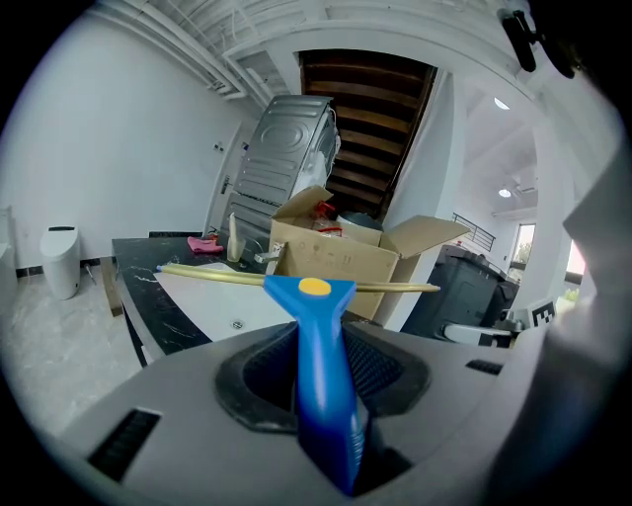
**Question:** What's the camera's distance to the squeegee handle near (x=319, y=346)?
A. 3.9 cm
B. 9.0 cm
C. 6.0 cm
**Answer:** B

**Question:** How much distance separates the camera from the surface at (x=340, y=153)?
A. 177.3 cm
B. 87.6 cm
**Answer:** A

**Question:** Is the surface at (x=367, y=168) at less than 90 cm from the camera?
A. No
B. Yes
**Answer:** A

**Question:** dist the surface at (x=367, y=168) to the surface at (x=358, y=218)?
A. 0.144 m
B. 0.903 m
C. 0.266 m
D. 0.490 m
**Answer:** B

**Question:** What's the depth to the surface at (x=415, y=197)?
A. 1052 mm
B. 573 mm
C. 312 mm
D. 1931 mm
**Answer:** A

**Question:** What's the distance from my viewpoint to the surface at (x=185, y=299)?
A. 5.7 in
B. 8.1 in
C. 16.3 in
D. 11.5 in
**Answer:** D

